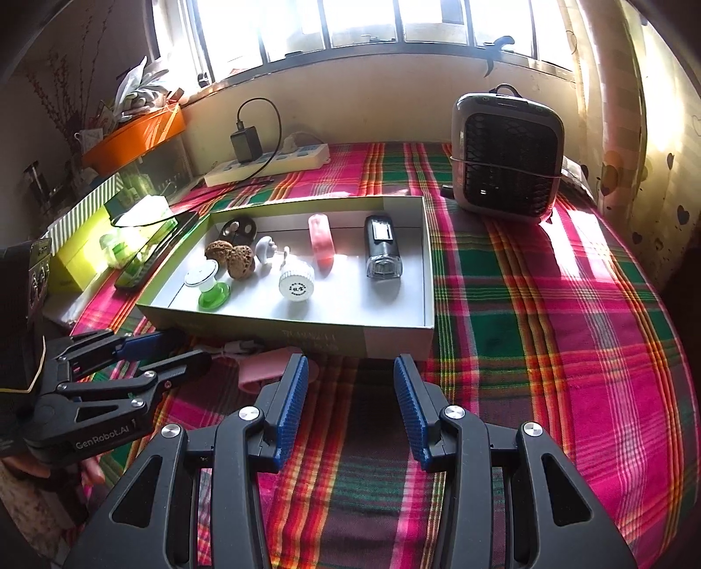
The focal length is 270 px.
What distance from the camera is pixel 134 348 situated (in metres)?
0.150

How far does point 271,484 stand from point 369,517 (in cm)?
5.7

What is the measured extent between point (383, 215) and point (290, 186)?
196 mm

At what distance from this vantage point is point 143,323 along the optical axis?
0.222 metres

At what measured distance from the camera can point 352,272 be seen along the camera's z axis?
0.732 ft

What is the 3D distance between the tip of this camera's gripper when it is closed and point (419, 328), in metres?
0.041

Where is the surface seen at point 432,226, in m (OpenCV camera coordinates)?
(0.085, -0.069, 0.258)

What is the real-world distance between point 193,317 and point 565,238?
36.4 cm

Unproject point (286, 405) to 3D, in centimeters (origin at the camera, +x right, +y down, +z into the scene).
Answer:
(-2.1, 3.8, 8.5)

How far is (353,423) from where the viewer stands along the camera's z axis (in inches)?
5.54

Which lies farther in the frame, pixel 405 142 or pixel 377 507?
pixel 405 142

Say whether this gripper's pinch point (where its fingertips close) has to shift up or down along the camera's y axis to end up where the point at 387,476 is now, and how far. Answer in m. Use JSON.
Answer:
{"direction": "down", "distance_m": 0.059}

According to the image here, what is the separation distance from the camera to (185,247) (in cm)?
24.8

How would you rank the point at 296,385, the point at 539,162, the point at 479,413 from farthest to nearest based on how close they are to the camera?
1. the point at 539,162
2. the point at 479,413
3. the point at 296,385

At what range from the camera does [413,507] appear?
0.102m

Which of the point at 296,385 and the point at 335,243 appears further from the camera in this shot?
the point at 335,243

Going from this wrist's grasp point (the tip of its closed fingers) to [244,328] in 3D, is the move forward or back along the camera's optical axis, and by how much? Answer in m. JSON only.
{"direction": "forward", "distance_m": 0.035}

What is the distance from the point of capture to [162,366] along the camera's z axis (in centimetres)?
13.1

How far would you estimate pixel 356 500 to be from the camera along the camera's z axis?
0.109m

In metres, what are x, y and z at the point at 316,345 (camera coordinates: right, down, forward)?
(-0.020, 0.032, 0.164)

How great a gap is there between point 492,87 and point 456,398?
543 mm

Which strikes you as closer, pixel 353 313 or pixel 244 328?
pixel 244 328

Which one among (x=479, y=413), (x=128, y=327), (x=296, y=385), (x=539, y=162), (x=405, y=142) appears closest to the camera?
(x=296, y=385)

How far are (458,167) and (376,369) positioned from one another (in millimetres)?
212

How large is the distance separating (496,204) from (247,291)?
25.6 centimetres

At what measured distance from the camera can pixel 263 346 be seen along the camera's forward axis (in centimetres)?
17.3

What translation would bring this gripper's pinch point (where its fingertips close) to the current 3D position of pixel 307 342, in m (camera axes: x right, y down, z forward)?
(-0.026, -0.006, 0.034)
